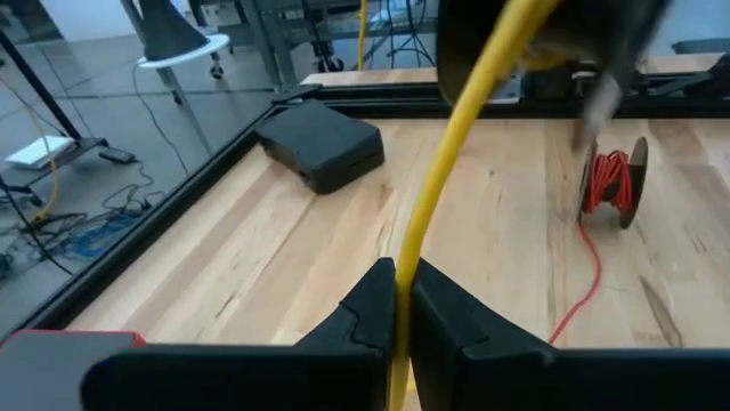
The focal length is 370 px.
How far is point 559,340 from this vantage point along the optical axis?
0.223 m

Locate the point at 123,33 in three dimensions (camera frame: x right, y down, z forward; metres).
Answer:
(-3.203, -2.299, 4.795)

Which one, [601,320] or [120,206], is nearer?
[601,320]

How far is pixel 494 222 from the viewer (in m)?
0.312

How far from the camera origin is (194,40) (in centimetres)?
156.4

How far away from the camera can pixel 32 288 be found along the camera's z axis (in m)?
1.504

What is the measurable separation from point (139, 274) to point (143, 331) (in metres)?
0.073

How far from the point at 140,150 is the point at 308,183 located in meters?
2.522

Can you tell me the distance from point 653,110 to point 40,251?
2260mm

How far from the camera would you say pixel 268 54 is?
2368 mm

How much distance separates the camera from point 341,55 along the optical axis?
292.8cm

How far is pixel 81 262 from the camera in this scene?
158.1cm

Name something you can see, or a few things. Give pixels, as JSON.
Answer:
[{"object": "yellow cord", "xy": [451, 161]}]

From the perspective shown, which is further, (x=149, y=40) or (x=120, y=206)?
(x=120, y=206)

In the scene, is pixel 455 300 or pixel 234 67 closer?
pixel 455 300

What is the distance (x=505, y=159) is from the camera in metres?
0.377

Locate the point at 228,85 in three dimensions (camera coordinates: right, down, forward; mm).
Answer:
(-1187, -1056, 3137)
